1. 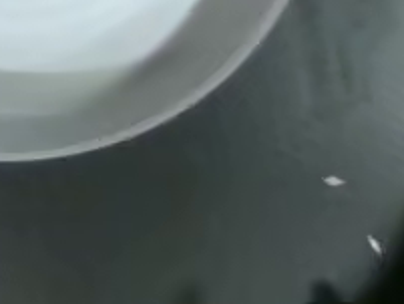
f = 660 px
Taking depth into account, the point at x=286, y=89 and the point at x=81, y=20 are 0.077 m apart.
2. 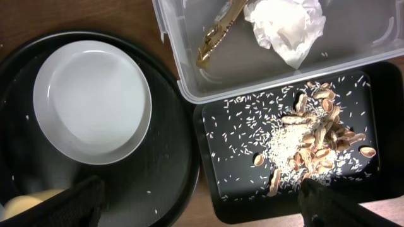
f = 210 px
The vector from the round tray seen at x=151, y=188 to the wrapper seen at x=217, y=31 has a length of 0.265 m.
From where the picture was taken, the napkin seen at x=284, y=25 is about 0.258 m away.
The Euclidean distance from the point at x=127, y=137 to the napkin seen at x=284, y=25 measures 0.279 m.
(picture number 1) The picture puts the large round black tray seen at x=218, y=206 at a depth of 0.249 m.
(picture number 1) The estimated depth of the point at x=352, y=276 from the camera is 0.274 m.
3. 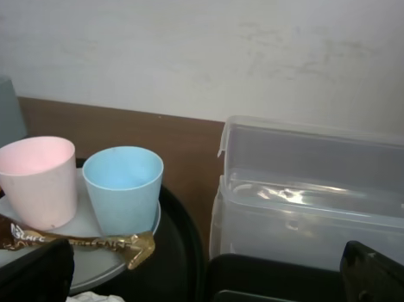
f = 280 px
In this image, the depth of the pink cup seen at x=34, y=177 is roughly 0.256 m.
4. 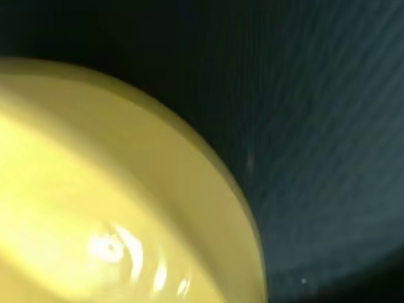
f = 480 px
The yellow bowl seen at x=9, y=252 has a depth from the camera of 0.157 m.
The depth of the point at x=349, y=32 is 0.142 m.
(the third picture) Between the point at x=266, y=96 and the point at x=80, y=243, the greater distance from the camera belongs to the point at x=266, y=96.
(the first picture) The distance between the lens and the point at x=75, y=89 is 0.214 m.
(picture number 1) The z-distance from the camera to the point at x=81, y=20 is 0.212 m.
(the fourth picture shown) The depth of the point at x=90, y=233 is 0.154 m.
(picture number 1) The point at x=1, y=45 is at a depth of 0.209 m.
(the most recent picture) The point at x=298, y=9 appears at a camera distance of 0.143 m.
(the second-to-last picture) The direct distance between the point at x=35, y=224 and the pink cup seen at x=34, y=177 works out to 0.069 m.
